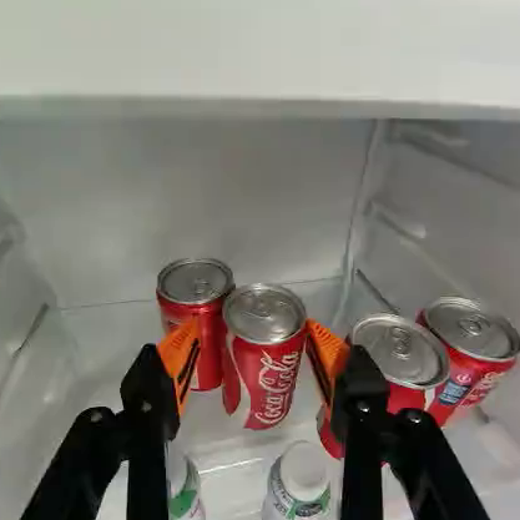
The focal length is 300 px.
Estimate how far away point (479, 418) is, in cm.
24.0
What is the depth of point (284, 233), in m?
0.365
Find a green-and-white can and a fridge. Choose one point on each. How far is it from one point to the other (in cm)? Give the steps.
Green-and-white can: pixel (297, 499), depth ~ 23.6 cm
Fridge: pixel (394, 140), depth ~ 31.2 cm
Difference across the image ~ 34.2 cm
Depth difference = 31.2 - 23.6 = 7.6 cm
Distance = sqrt(difference across the image**2 + depth difference**2) = sqrt(34.2**2 + 7.6**2) = 35.0 cm
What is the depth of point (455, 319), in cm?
18.9
